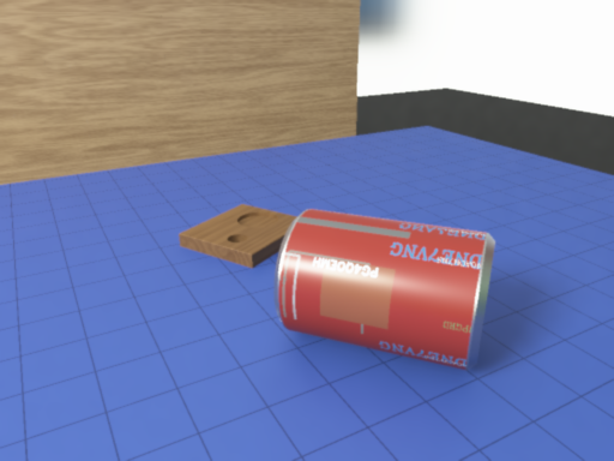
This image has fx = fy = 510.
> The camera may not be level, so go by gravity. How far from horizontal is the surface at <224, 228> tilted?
Approx. 0 deg.
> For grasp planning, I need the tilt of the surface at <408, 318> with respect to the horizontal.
Approx. 84 deg.
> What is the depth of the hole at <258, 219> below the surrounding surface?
Approx. 0.4 cm.
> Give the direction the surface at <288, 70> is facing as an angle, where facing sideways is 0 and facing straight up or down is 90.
Approx. 0 deg.
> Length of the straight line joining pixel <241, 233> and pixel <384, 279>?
Approx. 19.3 cm.
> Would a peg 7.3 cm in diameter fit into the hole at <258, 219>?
No.
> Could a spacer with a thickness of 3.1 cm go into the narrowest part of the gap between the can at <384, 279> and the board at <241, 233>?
Yes.
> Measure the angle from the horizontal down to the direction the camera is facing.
Approx. 23 deg.
